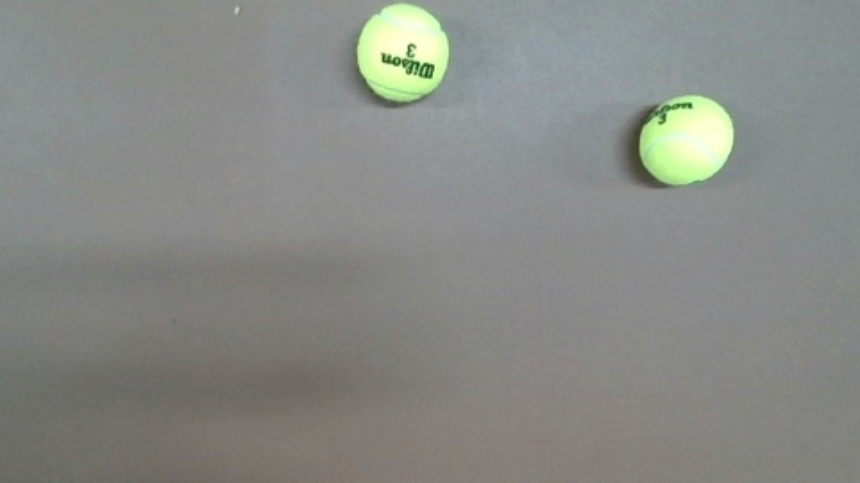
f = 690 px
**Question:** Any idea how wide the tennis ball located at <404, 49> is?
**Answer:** About 6.6 cm.

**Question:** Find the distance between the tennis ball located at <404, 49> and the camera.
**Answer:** About 49.3 cm.

